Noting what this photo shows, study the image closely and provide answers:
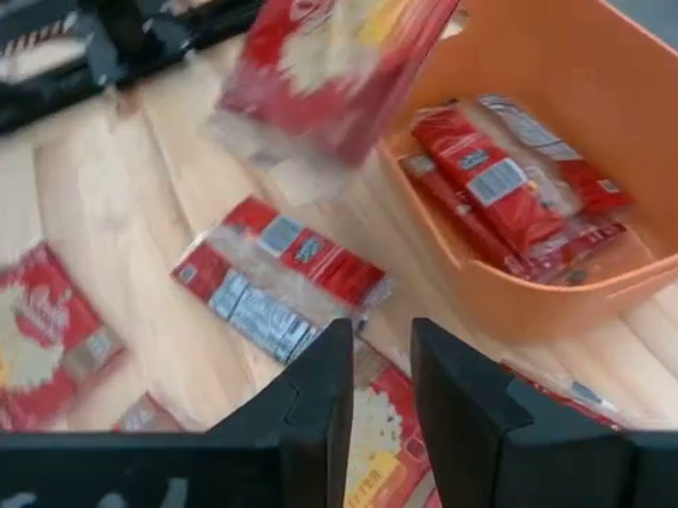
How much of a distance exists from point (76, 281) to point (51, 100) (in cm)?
27.5

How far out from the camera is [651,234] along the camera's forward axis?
13.30 inches

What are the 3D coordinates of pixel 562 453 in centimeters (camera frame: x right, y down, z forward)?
(2.4, 2.2, 4.8)

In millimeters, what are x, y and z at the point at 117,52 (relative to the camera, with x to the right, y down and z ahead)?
(-272, -247, 563)

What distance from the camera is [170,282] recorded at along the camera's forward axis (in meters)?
0.399

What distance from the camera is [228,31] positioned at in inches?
23.23

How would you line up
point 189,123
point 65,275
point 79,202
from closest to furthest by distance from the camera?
point 65,275
point 79,202
point 189,123

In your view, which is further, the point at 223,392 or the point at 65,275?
the point at 65,275

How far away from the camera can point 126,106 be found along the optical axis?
0.551 m

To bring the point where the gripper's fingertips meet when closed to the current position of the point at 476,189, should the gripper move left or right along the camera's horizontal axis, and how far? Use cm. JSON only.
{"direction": "right", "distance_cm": 9.8}

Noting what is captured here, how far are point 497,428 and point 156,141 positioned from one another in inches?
20.41

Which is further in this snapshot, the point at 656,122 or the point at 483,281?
the point at 656,122

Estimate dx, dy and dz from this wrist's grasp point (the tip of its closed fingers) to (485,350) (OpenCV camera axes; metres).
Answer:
(0.092, 0.049, 0.214)

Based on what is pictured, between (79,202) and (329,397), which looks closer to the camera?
(329,397)

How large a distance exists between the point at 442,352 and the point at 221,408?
0.924 ft

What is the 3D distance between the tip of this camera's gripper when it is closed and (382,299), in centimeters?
25.1

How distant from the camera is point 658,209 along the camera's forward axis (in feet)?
1.079

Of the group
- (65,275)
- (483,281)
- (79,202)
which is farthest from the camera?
(79,202)

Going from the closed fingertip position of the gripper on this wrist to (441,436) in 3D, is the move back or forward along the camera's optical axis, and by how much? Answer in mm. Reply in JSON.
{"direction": "back", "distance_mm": 23}

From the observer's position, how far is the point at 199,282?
14.91 inches

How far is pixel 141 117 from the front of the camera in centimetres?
53.4

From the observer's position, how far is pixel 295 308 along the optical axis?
1.142 feet

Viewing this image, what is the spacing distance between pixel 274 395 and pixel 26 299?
42.4 centimetres

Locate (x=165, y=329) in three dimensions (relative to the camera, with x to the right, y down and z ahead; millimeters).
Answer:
(-141, 62, 373)

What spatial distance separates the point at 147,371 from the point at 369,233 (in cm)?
21.0

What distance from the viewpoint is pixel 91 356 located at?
0.359 m

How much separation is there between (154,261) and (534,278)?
320 mm
